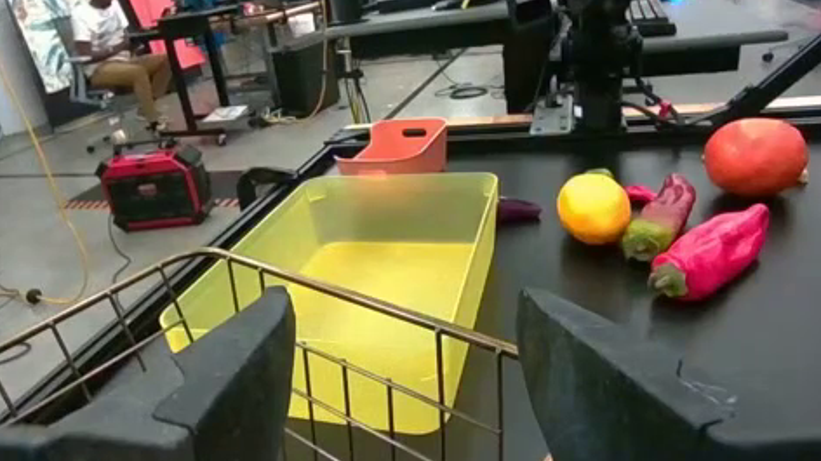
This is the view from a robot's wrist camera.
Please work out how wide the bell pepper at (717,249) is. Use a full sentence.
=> The bell pepper at (717,249) is roughly 4.2cm across.
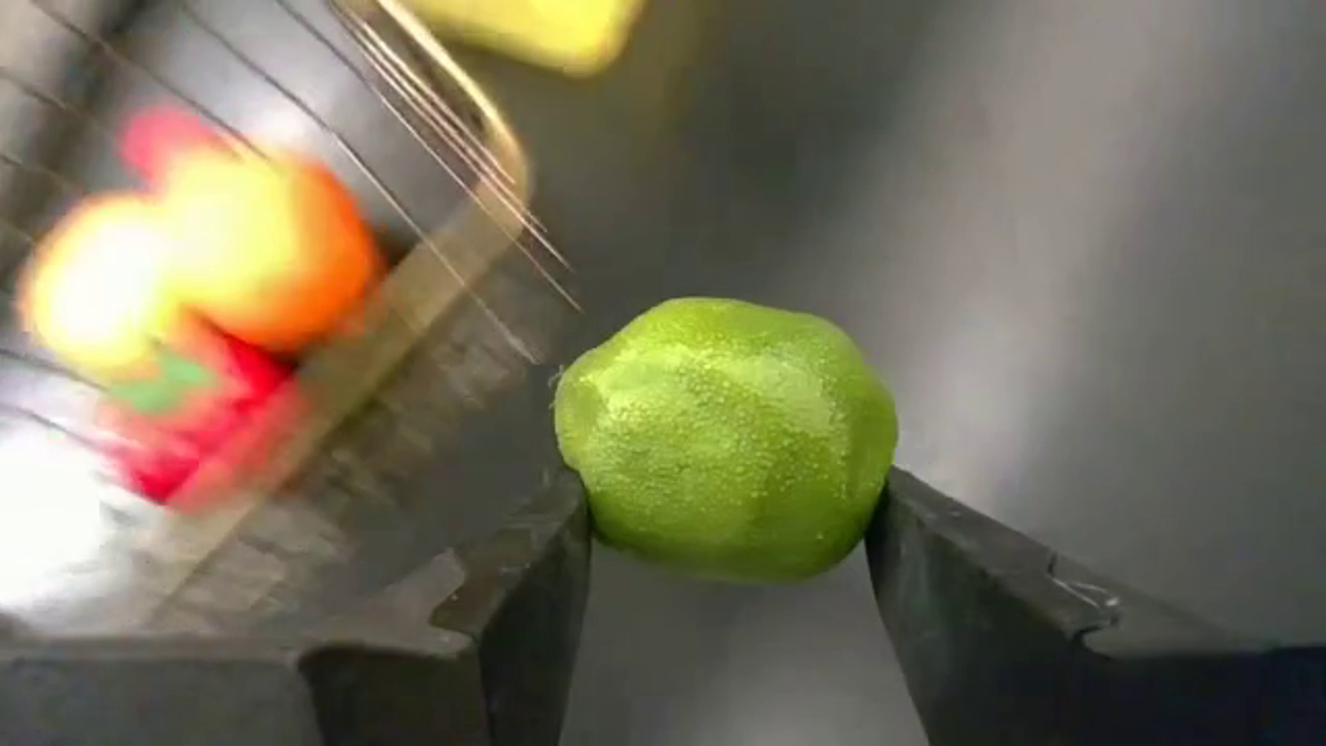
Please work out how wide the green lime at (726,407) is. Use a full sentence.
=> The green lime at (726,407) is roughly 5.2cm across.
